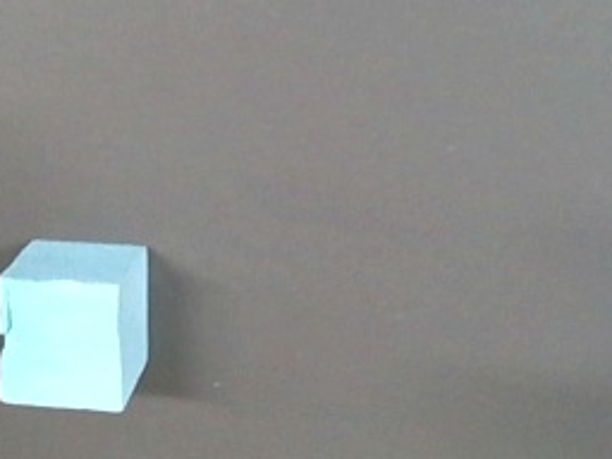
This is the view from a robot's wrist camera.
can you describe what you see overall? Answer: there's a pale blue, box-shaped block near the lower left, with a slightly rough edge on its front face. the rest of the view is a plain, dull grey-brown surface with nothing else obvious on it.
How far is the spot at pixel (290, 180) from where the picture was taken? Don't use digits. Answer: Four hundred forty-one millimetres
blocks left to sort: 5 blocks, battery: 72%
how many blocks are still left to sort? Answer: there are 5 blocks left to sort.
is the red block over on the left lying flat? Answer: it isn't red, it's pale blue.
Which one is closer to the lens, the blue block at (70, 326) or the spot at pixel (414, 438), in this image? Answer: The blue block at (70, 326)
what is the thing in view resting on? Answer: the pale blue block is sitting on a plain grey-brown surface.
